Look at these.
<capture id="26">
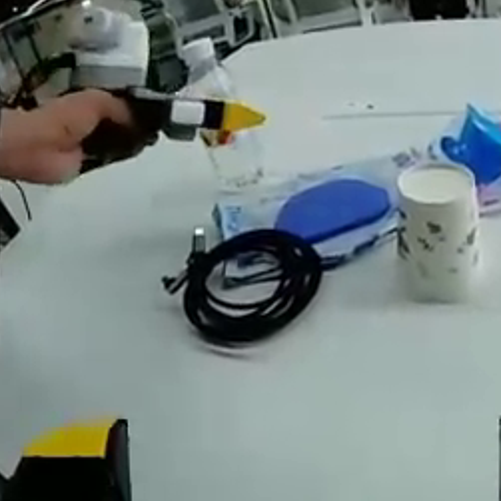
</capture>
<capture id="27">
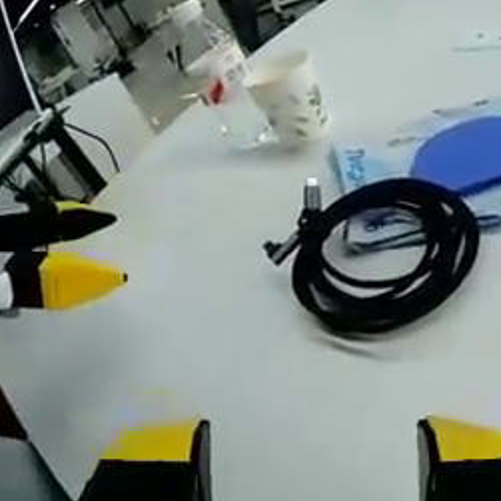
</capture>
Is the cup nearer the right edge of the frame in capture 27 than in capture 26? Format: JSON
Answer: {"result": "no"}
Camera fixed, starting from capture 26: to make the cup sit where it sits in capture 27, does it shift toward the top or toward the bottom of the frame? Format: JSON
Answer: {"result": "toward the top"}
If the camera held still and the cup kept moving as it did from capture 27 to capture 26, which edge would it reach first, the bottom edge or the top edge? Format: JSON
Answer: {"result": "the bottom edge"}
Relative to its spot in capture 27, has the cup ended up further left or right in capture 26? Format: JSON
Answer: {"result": "right"}
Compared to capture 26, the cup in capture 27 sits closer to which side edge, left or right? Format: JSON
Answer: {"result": "left"}
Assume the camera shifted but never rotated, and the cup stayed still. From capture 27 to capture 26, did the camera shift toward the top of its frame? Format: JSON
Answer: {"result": "yes"}
